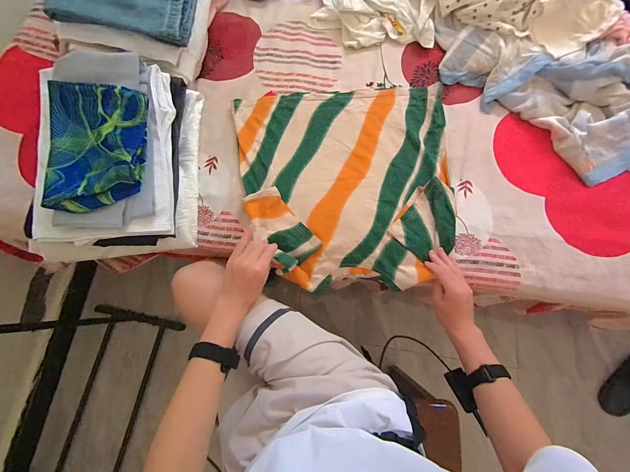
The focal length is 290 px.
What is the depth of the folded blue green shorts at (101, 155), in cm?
50.7
